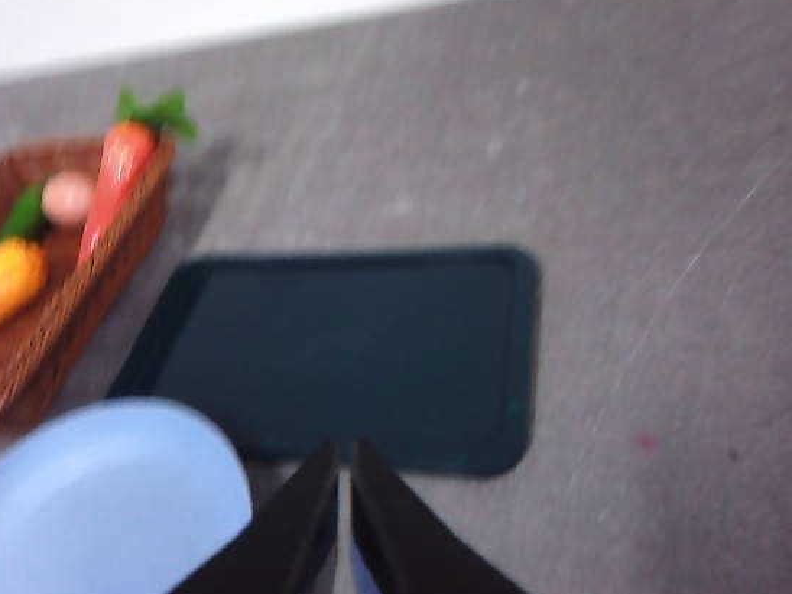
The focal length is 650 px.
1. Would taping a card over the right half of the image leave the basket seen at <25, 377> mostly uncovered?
yes
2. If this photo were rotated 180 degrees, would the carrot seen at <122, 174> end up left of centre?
no
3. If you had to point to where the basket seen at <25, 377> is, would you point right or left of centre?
left
